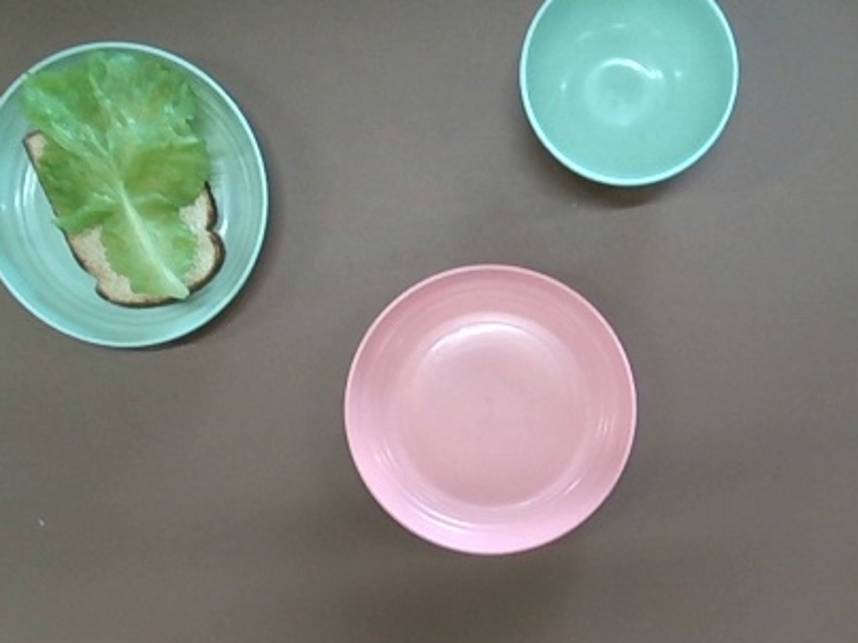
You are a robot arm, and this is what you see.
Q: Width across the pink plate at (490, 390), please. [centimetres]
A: ~19.6cm
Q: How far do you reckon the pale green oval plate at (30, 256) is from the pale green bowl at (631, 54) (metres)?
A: ~0.431m
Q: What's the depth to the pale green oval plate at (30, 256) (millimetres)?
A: ~567mm
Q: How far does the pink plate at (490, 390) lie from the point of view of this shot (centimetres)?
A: ~57.5cm
